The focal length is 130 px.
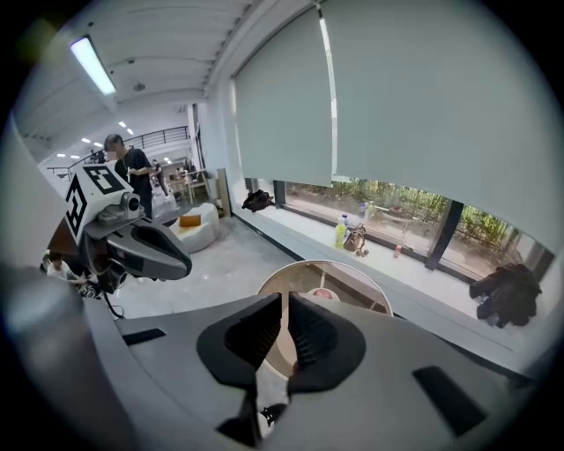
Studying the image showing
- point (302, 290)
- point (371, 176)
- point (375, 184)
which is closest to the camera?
point (302, 290)

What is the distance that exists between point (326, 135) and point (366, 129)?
1.143ft

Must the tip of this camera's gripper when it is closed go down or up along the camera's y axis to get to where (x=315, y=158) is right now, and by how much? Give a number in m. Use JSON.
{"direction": "up", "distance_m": 0.706}

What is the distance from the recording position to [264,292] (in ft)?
2.223

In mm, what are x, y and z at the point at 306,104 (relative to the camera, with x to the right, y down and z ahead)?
(212, -1169, 991)

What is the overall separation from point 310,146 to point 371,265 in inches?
46.36

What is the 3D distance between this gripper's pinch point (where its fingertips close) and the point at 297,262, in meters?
0.795

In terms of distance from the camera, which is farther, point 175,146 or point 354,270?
point 175,146

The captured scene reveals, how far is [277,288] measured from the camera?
716 millimetres

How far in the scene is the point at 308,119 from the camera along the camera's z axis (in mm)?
1050

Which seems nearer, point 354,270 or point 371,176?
point 354,270

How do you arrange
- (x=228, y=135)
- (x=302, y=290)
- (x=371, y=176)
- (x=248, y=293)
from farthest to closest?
(x=228, y=135) → (x=248, y=293) → (x=371, y=176) → (x=302, y=290)

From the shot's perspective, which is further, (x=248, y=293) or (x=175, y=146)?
(x=175, y=146)

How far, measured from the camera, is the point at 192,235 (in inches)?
70.40

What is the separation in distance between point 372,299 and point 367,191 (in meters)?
0.946

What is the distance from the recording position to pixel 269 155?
1.671m

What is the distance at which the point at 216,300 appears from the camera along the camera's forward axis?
3.750 ft

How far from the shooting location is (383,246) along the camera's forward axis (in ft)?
3.393

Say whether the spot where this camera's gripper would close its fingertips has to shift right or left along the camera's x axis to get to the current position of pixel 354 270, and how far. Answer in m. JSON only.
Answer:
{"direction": "right", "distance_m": 0.451}

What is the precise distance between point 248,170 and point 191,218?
1371 millimetres

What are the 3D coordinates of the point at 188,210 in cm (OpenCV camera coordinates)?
(-248.8, -43.7, 300.2)

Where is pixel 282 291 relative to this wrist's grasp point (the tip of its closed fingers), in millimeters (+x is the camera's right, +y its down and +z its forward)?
(-2, 309, 597)

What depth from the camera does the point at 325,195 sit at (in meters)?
1.517

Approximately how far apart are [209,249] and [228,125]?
2221 mm

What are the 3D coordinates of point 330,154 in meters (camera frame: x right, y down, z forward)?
(0.406, -0.639, 1.053)

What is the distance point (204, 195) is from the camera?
3932 mm

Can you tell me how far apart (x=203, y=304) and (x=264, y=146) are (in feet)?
6.710
